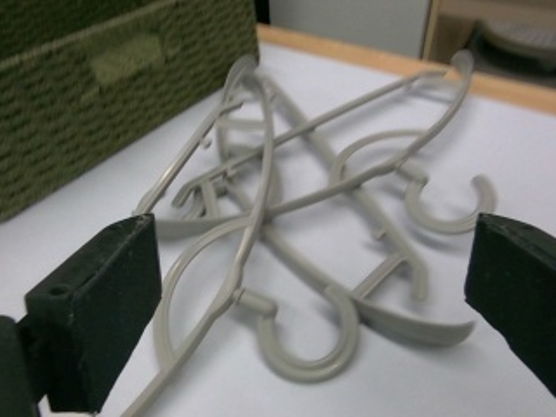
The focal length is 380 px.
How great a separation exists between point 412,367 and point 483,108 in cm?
30.6

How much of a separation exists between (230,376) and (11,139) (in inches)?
10.81

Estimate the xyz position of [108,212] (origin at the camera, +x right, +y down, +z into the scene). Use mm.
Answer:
(-156, 4, 347)

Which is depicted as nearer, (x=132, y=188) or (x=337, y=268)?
(x=337, y=268)

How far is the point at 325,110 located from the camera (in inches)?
16.98

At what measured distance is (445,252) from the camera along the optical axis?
0.935 ft

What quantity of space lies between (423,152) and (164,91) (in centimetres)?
28.5

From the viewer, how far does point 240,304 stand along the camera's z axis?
26.2cm

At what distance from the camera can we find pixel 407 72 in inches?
19.41

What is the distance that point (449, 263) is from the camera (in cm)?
27.8

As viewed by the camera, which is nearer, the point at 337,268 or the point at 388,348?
the point at 388,348

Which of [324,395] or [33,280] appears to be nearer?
[324,395]

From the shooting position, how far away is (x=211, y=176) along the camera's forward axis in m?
0.337

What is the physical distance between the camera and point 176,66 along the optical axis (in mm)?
424

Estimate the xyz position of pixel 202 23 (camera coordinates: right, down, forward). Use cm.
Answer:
(-8.6, -21.0, 42.8)

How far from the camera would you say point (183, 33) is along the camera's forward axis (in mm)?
415

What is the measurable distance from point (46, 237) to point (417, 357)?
1.033ft

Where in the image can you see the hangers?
(303, 174)
